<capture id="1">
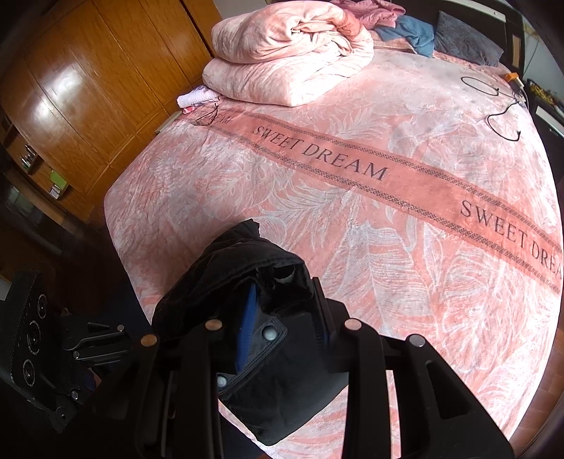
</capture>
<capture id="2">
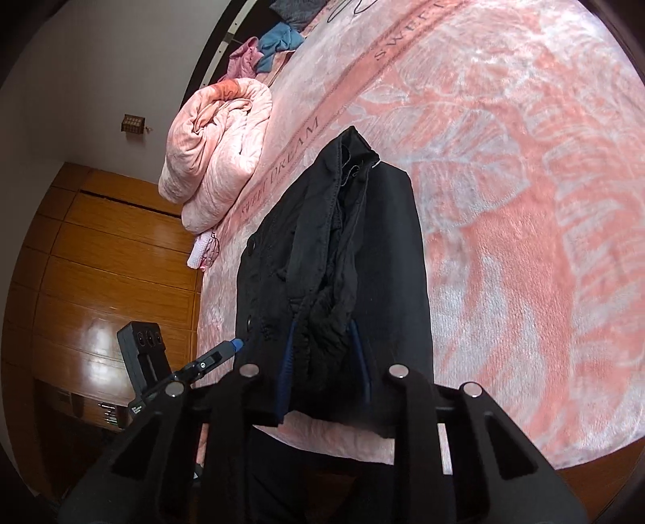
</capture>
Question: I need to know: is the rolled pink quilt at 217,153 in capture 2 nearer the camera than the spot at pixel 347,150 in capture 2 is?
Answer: No.

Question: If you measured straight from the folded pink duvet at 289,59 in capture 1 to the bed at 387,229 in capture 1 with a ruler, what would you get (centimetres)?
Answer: 62.5 cm.

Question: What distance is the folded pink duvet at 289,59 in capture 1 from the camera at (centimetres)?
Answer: 55.2 cm.

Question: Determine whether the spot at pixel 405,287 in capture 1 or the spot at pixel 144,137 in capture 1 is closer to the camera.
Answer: The spot at pixel 405,287 in capture 1.

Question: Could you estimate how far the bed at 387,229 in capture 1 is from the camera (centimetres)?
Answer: 34.0 cm.

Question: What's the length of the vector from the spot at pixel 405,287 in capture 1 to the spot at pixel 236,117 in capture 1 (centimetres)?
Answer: 74.8 cm.

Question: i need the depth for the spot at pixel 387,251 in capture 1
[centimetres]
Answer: 32.3 cm.

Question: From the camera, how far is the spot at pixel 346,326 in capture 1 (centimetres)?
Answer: 7.6 cm.

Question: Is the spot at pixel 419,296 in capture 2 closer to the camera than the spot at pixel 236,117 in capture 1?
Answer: Yes.

